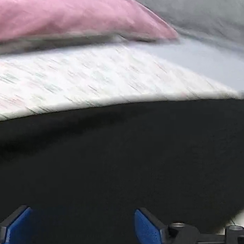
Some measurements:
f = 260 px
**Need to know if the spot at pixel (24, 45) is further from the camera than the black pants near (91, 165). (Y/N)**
Y.

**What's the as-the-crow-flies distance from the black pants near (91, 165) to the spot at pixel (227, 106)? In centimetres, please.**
Roughly 32.9 cm.

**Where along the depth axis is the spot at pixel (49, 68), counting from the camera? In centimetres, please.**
Roughly 62.0 cm.

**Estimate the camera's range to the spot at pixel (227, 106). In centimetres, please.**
Roughly 48.6 cm.

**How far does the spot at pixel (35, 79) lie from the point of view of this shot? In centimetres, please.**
Roughly 53.1 cm.

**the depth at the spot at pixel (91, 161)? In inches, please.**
Roughly 11.1 in.

